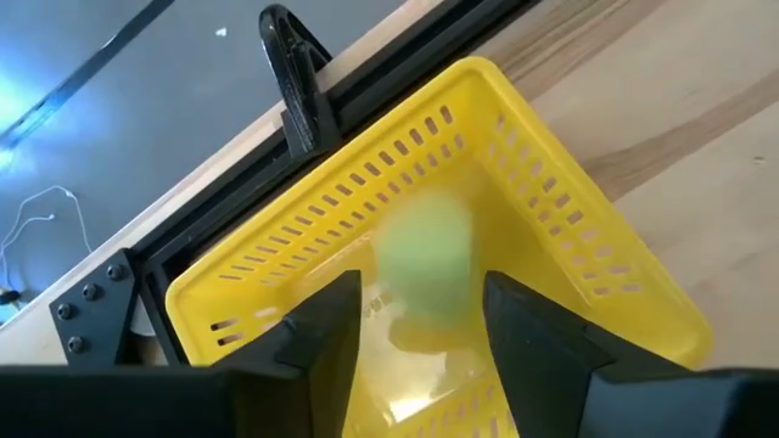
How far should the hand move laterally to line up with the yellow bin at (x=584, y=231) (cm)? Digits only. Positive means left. -5
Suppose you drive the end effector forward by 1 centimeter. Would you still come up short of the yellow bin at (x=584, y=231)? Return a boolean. true
